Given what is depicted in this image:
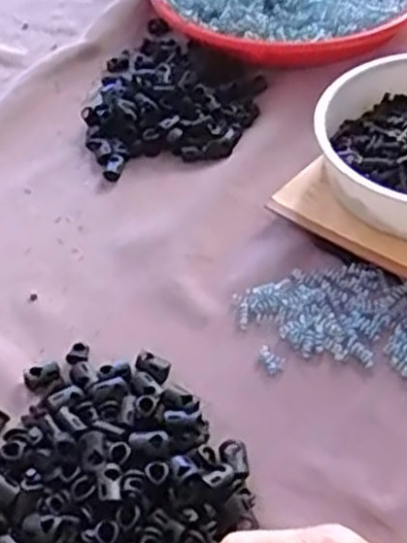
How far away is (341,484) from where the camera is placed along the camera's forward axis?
0.397 m

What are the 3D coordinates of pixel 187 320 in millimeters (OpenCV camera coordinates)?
(-10, 29, 470)

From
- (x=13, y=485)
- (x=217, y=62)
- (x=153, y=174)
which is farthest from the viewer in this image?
(x=217, y=62)

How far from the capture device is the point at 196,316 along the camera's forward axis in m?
0.471

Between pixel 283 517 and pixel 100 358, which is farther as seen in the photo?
pixel 100 358

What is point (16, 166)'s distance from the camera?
0.583 meters

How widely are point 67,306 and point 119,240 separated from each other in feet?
0.212

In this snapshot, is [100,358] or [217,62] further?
[217,62]

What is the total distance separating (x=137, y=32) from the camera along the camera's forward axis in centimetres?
69.9

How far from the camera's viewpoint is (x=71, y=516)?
0.370 meters

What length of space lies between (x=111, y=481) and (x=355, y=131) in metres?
0.313

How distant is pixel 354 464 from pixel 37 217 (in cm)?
27.9

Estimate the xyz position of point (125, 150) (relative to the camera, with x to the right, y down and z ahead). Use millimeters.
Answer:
(-60, -93, 576)

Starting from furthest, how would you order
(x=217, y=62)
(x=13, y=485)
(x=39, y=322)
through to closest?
1. (x=217, y=62)
2. (x=39, y=322)
3. (x=13, y=485)

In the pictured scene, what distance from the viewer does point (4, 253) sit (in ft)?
1.702

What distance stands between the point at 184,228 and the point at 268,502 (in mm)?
200

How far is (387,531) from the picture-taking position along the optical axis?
1.246 ft

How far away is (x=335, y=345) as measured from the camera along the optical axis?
45.0 cm

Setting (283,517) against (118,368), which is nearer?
(283,517)

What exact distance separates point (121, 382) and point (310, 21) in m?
0.357

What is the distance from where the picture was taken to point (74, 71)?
659mm

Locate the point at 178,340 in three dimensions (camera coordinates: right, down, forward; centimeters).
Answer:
(-1.5, 4.1, 45.8)

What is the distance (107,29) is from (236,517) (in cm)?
46.8
